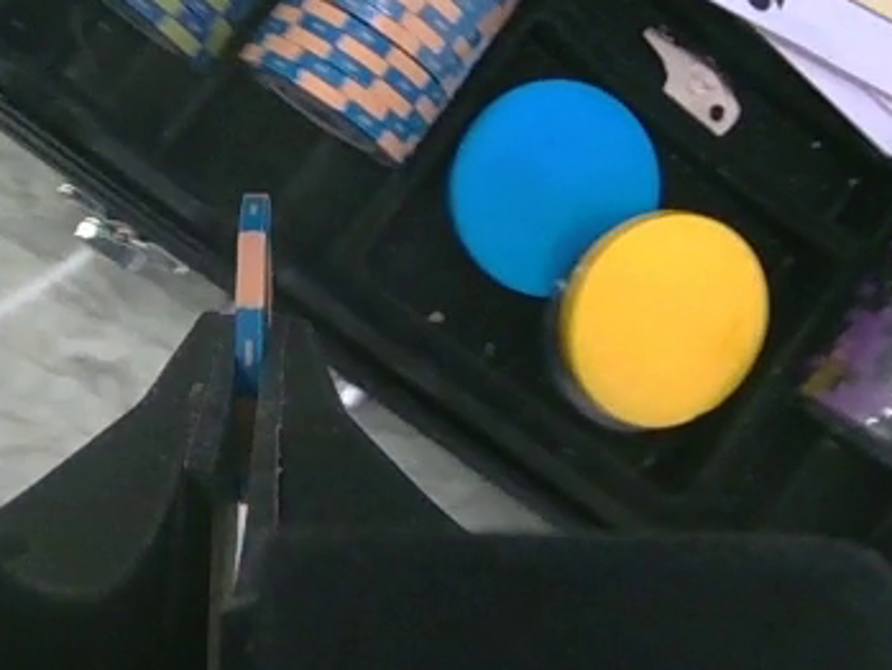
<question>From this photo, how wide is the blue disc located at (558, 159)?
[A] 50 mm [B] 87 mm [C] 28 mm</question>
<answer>A</answer>
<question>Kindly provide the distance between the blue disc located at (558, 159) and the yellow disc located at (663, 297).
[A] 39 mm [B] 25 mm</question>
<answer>A</answer>
